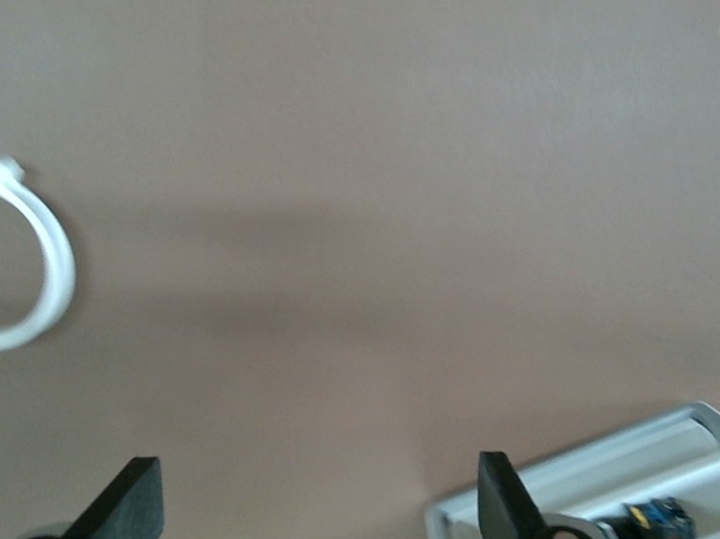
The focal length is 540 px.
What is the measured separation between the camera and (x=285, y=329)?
0.503m

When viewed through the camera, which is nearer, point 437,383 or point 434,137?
point 434,137

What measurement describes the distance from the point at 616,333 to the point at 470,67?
0.897 feet

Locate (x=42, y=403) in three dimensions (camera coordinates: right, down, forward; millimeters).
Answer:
(-316, 134, 530)

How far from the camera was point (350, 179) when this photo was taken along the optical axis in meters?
0.467

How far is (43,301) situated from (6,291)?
0.045 metres

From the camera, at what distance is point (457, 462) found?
0.533 m

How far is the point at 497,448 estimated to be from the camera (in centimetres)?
52.8

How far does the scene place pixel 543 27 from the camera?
0.432m

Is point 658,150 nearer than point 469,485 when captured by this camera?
Yes

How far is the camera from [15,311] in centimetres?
50.7

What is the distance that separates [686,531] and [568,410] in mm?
133

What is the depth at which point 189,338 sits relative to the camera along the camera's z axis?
508 millimetres

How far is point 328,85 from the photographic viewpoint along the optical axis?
448 mm

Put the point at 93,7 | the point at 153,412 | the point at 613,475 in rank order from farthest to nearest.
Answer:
the point at 153,412, the point at 613,475, the point at 93,7

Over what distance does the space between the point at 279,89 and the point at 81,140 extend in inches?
7.14

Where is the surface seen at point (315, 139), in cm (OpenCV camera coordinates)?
(-3.8, -11.2, 45.9)

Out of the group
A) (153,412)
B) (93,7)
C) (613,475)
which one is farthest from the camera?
(153,412)

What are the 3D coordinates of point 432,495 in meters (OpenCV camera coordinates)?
(0.073, 0.228, 0.543)

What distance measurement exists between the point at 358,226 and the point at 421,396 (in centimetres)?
17.6

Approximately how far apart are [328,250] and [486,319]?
0.158m

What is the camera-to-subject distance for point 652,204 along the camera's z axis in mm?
464

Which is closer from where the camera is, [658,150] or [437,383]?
[658,150]
